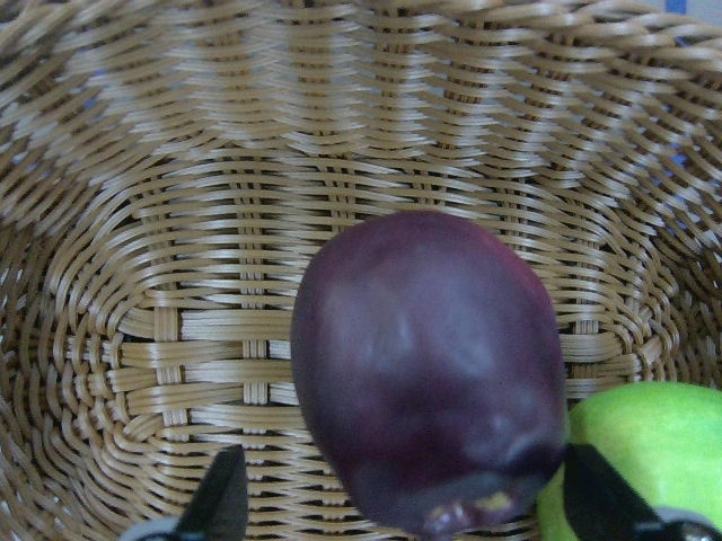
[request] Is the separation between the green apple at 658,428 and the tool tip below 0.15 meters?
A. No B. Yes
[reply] B
